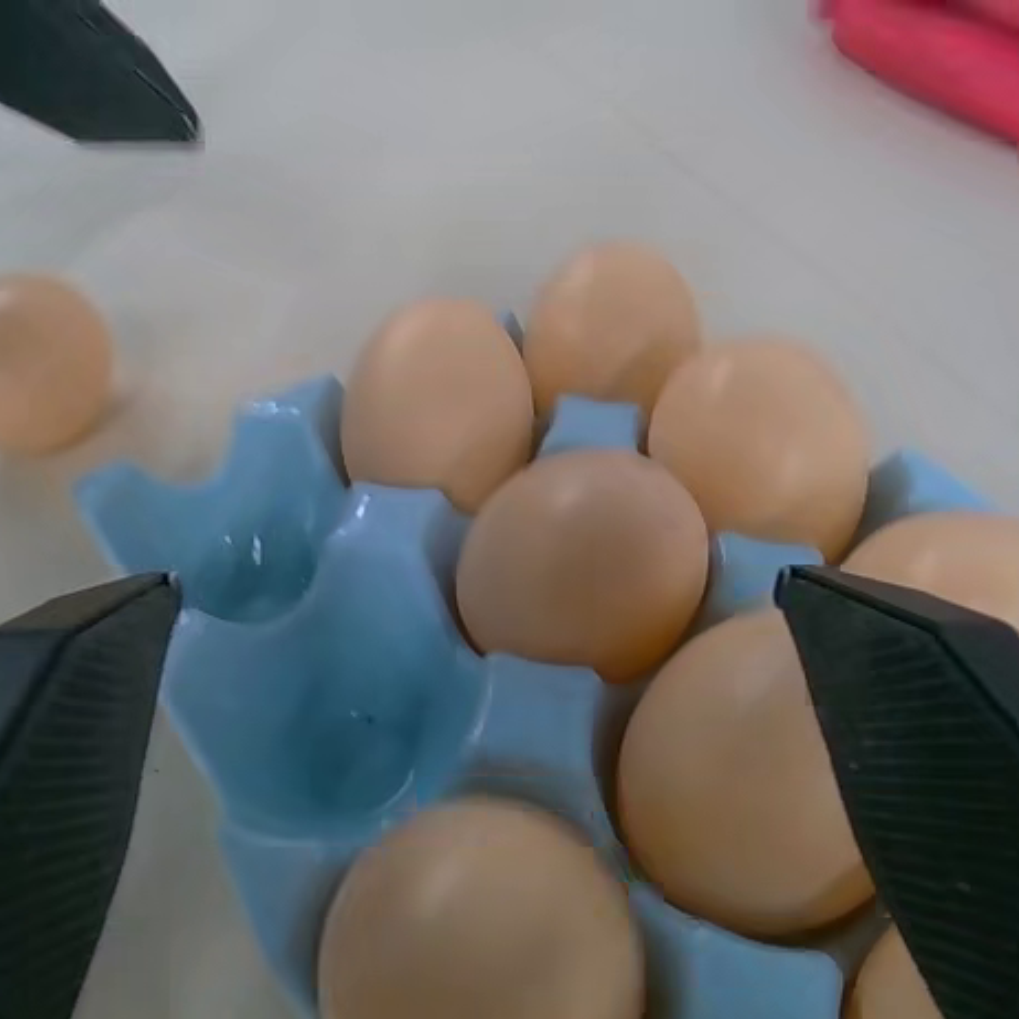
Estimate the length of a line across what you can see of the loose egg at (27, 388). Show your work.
True size ≈ 4.6 cm
Opposite edges: (1, 276), (43, 456)
Size in the image = √((43 − 1)² + (456 − 276)²) = 185 px
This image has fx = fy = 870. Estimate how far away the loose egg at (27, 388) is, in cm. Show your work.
Distance = focal length × true size / size in the image = 870 × 4.6 / 185 = 21.6 cm
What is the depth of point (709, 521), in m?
0.175
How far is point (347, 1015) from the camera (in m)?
0.106
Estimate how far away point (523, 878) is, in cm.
10.8
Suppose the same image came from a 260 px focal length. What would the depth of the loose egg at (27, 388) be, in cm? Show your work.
Distance = focal length × true size / size in the image = 260 × 4.6 / 185 = 6.5 cm
